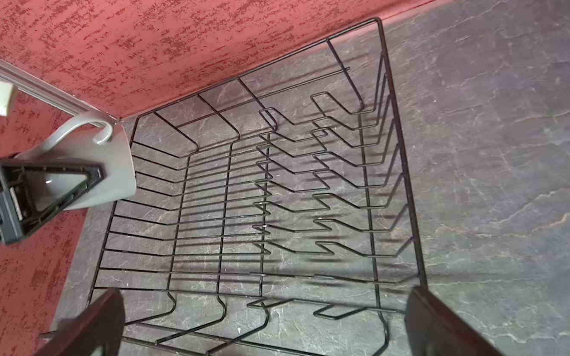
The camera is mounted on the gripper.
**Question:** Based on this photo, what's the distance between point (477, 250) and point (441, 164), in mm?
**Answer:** Estimated: 91 millimetres.

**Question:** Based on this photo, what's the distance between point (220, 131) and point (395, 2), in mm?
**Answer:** Estimated: 368 millimetres.

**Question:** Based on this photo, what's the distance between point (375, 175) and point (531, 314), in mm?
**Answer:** Estimated: 182 millimetres.

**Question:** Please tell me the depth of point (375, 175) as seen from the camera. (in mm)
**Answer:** Somewhere near 390 millimetres.

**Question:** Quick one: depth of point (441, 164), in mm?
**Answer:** Roughly 356 millimetres.

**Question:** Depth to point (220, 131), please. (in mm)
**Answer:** It's about 565 millimetres away.

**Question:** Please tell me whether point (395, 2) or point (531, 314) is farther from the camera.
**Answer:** It's point (395, 2).

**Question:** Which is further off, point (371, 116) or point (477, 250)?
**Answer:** The farther one is point (371, 116).

